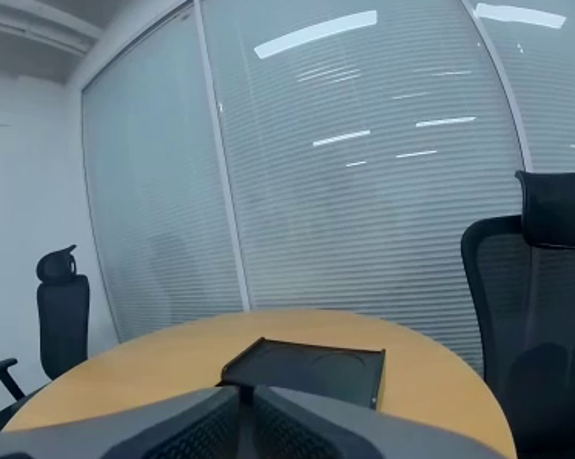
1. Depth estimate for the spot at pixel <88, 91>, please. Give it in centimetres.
121.9 cm.
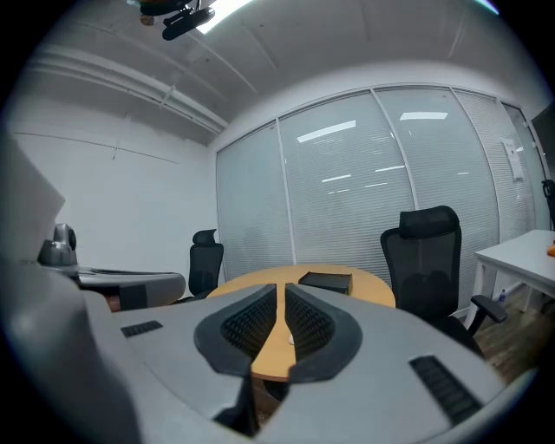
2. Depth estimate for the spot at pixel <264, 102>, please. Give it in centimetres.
139.9 cm.
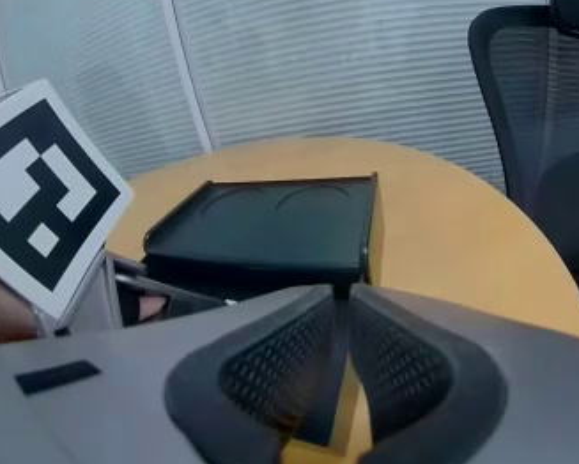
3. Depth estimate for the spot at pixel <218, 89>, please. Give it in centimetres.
69.8 cm.
